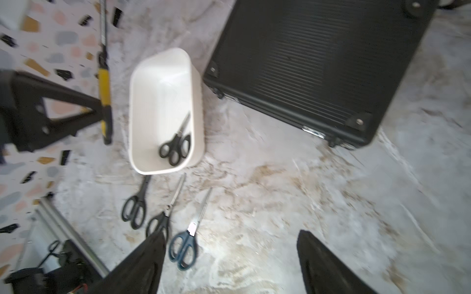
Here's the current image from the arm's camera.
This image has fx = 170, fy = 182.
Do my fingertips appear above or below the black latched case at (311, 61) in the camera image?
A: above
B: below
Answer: B
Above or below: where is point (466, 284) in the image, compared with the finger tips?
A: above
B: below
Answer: B
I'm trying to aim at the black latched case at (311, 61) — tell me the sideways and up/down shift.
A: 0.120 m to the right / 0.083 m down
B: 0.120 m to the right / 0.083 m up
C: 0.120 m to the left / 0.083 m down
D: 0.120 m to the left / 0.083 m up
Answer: B
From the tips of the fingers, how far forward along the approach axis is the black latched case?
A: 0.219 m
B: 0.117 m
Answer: A
